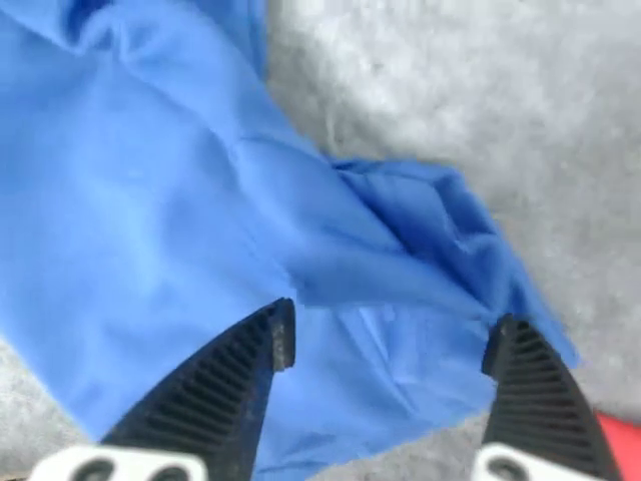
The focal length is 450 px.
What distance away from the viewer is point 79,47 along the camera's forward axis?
123mm

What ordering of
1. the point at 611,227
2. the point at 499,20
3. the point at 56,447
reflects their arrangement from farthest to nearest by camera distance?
the point at 56,447
the point at 611,227
the point at 499,20

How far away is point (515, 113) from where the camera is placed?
13.1 cm

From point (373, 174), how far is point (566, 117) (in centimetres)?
5.8

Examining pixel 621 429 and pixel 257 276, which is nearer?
pixel 257 276

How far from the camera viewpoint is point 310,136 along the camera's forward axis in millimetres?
137

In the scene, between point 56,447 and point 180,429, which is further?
point 56,447

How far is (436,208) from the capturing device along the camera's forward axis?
0.431 ft

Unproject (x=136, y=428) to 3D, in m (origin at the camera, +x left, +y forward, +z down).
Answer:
(0.034, 0.081, 0.033)

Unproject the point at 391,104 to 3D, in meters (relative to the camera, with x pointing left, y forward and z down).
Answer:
(-0.018, 0.132, -0.040)

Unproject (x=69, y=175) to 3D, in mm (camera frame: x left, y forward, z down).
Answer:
(81, 141, -20)

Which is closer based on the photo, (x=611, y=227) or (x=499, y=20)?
(x=499, y=20)

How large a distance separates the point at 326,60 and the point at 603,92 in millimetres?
78

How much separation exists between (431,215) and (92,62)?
104 millimetres

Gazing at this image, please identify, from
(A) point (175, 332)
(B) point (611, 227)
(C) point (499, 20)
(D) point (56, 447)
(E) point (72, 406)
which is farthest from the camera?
(D) point (56, 447)

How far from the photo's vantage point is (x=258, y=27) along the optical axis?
12.3 cm

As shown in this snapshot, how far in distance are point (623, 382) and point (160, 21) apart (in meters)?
0.203

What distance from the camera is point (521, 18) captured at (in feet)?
0.391

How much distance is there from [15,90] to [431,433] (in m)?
0.199

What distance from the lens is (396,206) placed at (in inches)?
5.21

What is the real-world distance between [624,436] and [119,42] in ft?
0.724

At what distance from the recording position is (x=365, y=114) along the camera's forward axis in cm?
13.4

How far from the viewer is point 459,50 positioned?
0.407 ft
